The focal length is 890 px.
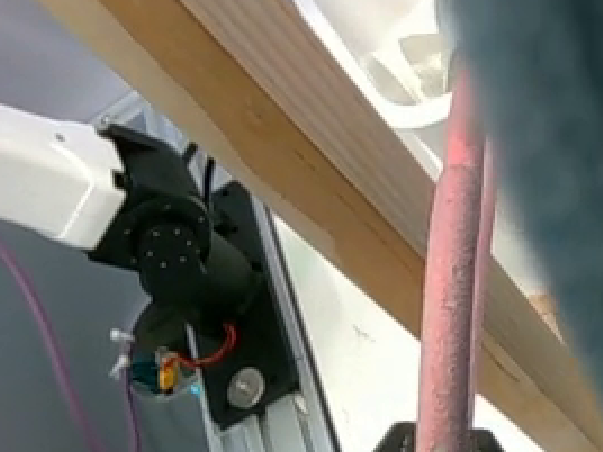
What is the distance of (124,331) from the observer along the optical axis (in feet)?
2.379

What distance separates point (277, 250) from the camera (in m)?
0.675

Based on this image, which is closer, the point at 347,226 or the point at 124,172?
the point at 347,226

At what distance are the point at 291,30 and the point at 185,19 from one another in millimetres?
36

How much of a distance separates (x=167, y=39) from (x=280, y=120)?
0.025 metres

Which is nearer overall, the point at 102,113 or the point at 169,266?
the point at 169,266

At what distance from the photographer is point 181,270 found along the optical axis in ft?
1.966

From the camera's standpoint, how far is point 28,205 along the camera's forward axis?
0.542 metres

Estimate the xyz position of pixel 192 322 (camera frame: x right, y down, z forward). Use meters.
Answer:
(-0.076, 0.070, 0.651)

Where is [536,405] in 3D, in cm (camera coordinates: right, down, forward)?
(7.4, 5.7, 26.9)

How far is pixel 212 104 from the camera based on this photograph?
15.3 cm

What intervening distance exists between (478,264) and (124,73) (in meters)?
0.065

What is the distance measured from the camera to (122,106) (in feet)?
2.902

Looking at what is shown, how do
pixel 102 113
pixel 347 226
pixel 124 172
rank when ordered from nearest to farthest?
pixel 347 226 < pixel 124 172 < pixel 102 113

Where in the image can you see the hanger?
(451,277)

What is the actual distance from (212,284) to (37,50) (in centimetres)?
33.5

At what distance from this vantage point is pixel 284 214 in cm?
18.0

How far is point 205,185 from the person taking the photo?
74.3 centimetres
